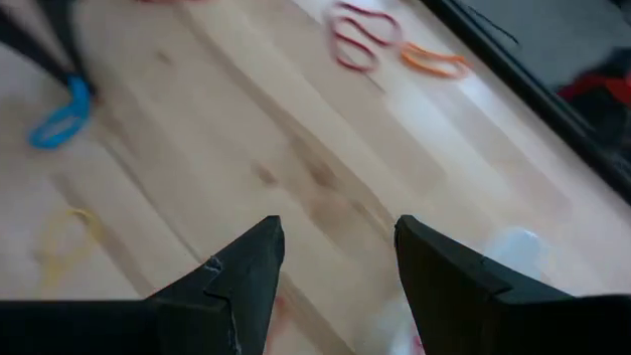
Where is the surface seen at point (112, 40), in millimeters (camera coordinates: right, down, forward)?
(-180, -121, 285)

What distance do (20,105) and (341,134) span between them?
10.29 inches

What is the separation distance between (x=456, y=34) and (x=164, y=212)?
358mm

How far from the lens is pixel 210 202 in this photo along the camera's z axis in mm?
259

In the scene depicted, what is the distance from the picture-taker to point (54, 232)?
23.0 cm

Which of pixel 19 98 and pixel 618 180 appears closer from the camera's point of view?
pixel 19 98

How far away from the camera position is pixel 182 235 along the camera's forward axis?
0.812ft

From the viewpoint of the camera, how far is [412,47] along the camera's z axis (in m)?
0.353

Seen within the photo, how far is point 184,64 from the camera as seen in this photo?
0.959 ft

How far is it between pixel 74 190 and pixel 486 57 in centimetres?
41.7

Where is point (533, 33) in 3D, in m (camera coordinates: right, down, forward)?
(1.133, -0.746, 1.687)

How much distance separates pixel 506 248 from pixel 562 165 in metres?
0.195

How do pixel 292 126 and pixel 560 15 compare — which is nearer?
pixel 292 126

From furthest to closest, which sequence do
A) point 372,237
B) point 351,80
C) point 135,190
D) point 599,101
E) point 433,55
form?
point 599,101, point 433,55, point 351,80, point 372,237, point 135,190

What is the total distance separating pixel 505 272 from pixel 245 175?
22.7 centimetres

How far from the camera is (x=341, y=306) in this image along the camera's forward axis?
256 millimetres

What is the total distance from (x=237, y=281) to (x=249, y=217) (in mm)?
202

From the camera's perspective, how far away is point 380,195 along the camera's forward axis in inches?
11.49

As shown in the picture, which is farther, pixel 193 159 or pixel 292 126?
pixel 292 126

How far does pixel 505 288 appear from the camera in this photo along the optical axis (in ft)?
0.205

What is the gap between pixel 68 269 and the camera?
8.86 inches

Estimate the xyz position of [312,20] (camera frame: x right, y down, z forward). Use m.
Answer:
(-0.003, -0.163, 0.338)

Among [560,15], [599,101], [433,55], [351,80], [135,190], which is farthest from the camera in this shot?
[560,15]
